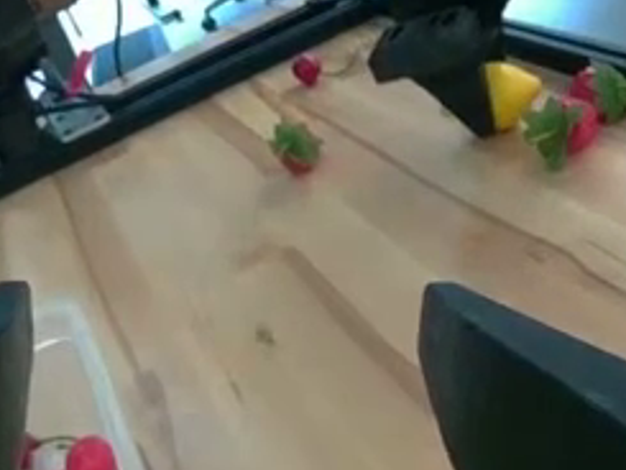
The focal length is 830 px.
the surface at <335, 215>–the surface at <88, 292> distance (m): 0.174
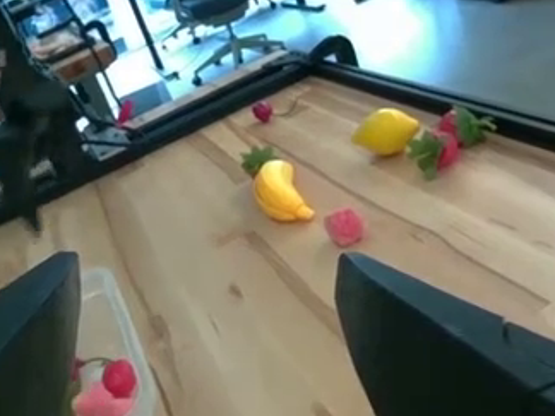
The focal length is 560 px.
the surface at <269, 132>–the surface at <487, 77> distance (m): 2.104
